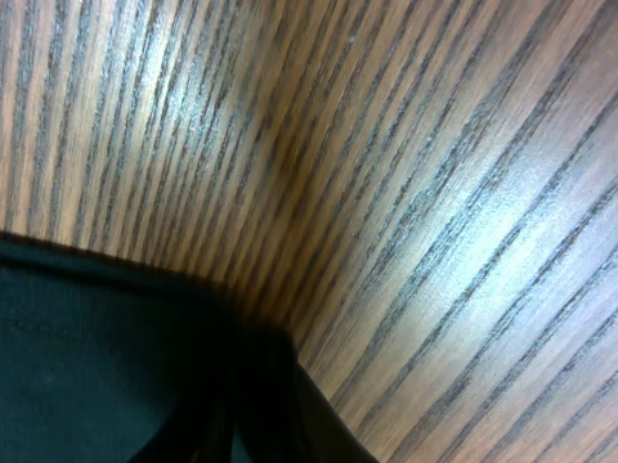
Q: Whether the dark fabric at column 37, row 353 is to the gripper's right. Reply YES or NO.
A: NO
